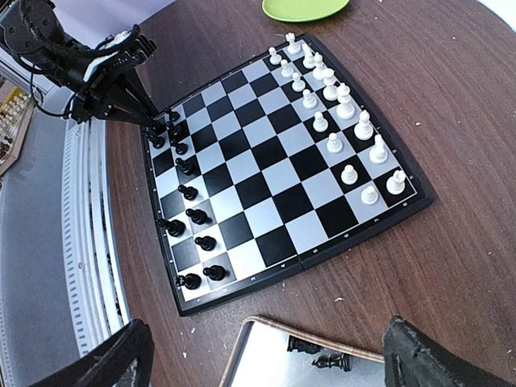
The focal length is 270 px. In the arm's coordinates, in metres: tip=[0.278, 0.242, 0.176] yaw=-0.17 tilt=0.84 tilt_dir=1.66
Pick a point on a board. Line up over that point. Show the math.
Board: at (280, 207)
Where the gripper would land: (314, 312)
Offset right in the picture ~ -0.027 m
Offset up in the picture ~ 0.102 m
Picture right, in the arm's axes = (cos(yaw), sin(yaw)) = (cos(-0.17), sin(-0.17)) = (0.986, -0.169)
Picture up, in the arm's axes = (-sin(yaw), cos(yaw)) = (0.169, 0.986)
Move = offset right * picture right + offset up * picture up = -0.027 * (0.986, -0.169) + 0.102 * (0.169, 0.986) = (-0.009, 0.105) m
Target = tip + move = (0.278, 0.242) + (-0.009, 0.105) = (0.269, 0.347) m
Distance to move = sqrt((-0.009)**2 + 0.105**2) = 0.105 m
Lined up to begin with (within 0.02 m)? 0.105 >= 0.02, so no
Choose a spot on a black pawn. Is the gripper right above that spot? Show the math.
Black pawn: at (215, 273)
Where the gripper would land: (314, 312)
Offset right in the picture ~ -0.091 m
Offset up in the picture ~ 0.039 m
Picture right, in the arm's axes = (cos(yaw), sin(yaw)) = (cos(-0.17), sin(-0.17)) = (0.986, -0.169)
Picture up, in the arm's axes = (-sin(yaw), cos(yaw)) = (0.169, 0.986)
Move = offset right * picture right + offset up * picture up = -0.091 * (0.986, -0.169) + 0.039 * (0.169, 0.986) = (-0.083, 0.054) m
Target = tip + move = (0.278, 0.242) + (-0.083, 0.054) = (0.195, 0.296) m
Distance to move = sqrt((-0.083)**2 + 0.054**2) = 0.099 m
Lined up (within 0.02 m)? 0.099 >= 0.02, so no
